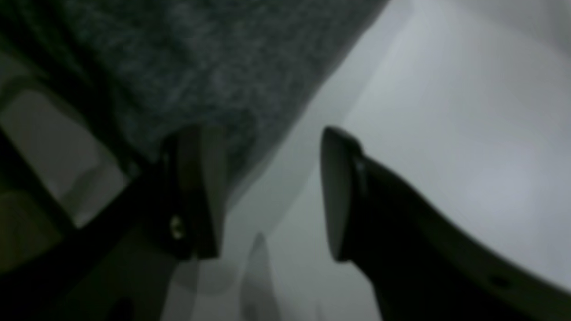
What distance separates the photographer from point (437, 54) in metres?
0.188

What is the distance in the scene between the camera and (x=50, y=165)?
0.609 ft

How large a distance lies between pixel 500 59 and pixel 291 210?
0.147 metres

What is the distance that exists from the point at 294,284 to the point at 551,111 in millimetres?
173

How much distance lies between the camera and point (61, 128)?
0.188 metres

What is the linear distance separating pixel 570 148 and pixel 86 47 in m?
0.277

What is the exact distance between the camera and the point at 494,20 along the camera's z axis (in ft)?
0.621

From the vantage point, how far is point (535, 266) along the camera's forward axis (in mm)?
174

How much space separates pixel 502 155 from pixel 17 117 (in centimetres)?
28.8

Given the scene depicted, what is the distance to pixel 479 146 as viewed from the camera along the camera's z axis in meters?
0.182

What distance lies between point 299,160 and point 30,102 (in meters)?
0.169

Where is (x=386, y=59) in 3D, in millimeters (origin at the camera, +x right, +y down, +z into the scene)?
(58, -58, 188)

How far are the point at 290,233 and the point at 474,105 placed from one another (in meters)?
0.127

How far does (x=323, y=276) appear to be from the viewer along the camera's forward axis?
17.6cm

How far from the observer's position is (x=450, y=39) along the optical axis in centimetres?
18.9

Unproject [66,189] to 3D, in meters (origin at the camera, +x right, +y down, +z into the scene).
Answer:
(-0.132, 0.018, 0.184)

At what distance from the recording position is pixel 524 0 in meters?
0.190

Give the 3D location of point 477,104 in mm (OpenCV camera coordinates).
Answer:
(108, -31, 184)
